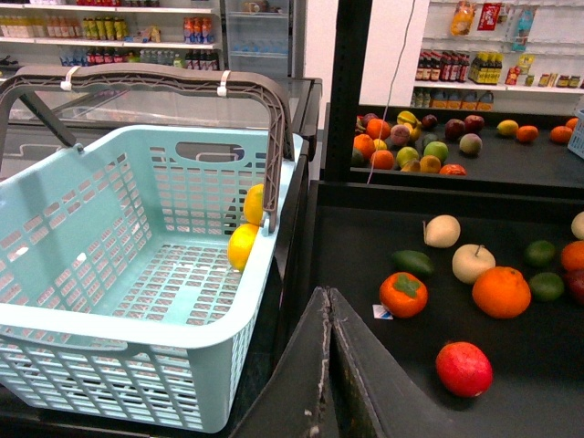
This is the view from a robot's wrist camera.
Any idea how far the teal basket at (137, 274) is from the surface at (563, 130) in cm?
183.8 cm.
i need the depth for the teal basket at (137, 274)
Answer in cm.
52.9 cm.
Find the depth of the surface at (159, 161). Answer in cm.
54.9 cm.
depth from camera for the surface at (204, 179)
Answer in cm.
55.4 cm.
